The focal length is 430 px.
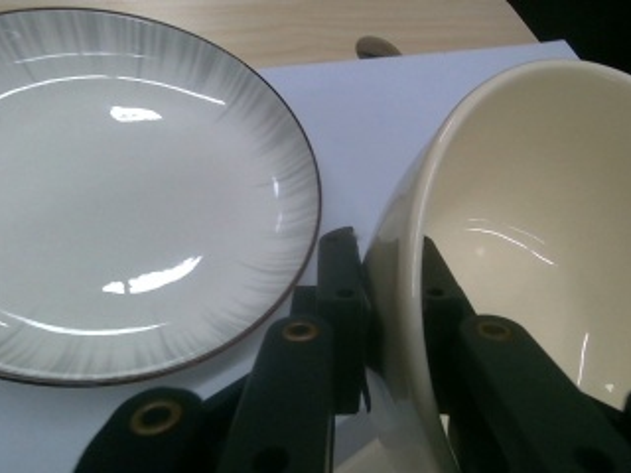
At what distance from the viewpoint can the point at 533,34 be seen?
46.4 centimetres

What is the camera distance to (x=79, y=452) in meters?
0.161

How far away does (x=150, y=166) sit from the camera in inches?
8.41

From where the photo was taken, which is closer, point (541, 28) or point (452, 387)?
point (452, 387)

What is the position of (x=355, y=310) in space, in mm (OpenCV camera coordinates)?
(7, 13, 76)

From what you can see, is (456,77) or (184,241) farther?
(456,77)

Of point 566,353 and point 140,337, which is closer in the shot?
point 566,353

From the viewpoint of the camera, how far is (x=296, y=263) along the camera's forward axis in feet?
0.629

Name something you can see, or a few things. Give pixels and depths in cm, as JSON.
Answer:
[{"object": "bowl", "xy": [582, 245], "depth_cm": 12.6}]

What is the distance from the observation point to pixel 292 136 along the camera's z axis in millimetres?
222

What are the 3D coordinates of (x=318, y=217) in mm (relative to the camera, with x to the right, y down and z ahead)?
(2, -9, 201)

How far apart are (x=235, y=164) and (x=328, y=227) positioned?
60 millimetres

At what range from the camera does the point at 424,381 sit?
6.6 centimetres

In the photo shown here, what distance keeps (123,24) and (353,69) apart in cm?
14.9

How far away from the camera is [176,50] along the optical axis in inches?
8.79

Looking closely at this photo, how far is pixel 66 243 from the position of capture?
0.612 ft

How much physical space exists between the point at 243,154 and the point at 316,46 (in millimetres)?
152

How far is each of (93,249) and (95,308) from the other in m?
0.028
